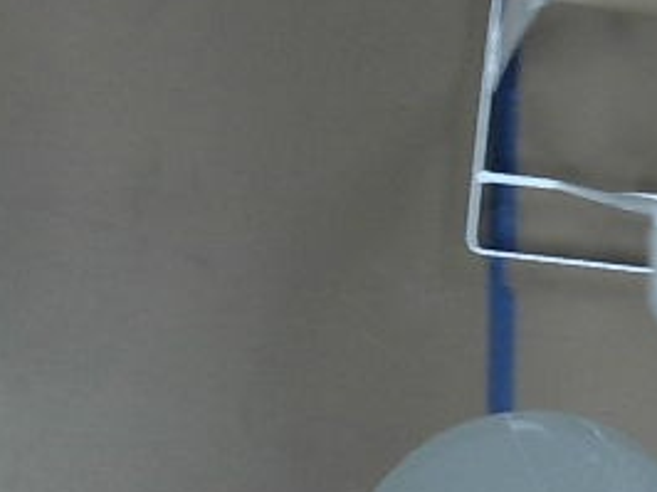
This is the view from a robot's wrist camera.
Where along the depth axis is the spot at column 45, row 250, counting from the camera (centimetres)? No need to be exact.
43 centimetres
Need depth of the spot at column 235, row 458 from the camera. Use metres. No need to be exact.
0.42 metres
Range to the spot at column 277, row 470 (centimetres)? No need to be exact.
42 centimetres
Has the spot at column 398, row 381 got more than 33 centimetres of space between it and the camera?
yes
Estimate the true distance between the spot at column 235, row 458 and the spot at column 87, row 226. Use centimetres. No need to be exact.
10 centimetres
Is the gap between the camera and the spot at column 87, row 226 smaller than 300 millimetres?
no
